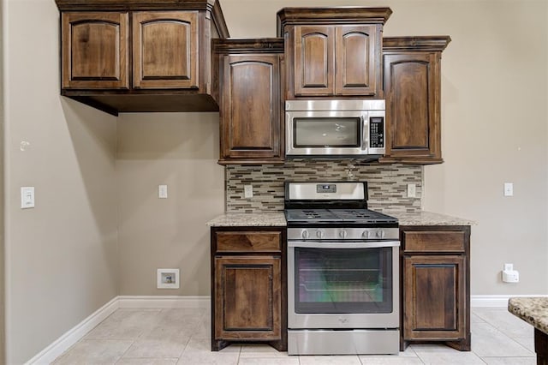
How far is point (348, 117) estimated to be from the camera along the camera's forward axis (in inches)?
89.4

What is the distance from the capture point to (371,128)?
7.42 feet

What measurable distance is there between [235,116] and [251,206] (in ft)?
2.68

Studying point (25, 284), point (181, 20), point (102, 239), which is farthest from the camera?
point (102, 239)

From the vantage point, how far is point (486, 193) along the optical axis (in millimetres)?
2730

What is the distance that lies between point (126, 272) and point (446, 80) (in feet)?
11.0

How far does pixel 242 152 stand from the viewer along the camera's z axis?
2.37 meters

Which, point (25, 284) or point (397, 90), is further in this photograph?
point (397, 90)

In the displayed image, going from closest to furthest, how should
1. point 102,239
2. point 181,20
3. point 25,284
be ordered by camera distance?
1. point 25,284
2. point 181,20
3. point 102,239

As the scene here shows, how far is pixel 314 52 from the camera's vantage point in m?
2.25

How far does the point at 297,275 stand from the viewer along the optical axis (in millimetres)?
2016

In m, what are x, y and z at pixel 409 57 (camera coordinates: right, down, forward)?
(1.05, -0.96, 2.36)

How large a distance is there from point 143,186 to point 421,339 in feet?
8.13

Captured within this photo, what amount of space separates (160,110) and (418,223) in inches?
87.8

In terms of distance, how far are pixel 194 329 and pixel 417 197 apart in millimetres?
2175

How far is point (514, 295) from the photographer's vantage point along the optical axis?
273 cm

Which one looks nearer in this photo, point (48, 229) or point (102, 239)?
point (48, 229)

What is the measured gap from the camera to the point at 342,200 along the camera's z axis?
2654 millimetres

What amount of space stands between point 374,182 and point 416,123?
0.61 m

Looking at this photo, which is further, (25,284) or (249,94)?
(249,94)

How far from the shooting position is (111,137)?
105 inches

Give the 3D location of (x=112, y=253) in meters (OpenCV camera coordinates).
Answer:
(-1.41, 0.62, 2.67)

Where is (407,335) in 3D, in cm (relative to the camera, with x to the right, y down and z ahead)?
(88, 101, 202)
